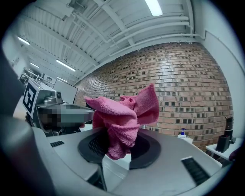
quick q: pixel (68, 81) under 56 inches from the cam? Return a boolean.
false
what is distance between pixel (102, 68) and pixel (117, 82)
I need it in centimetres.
Around 99.9 centimetres, point to point.
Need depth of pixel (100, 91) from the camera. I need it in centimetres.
I'd estimate 128.9 centimetres.
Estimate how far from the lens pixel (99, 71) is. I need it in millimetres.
About 1717 millimetres from the camera.
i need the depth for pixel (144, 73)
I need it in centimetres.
Pixel (144, 73) sits about 83.5 centimetres away.
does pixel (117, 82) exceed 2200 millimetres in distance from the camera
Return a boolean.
false
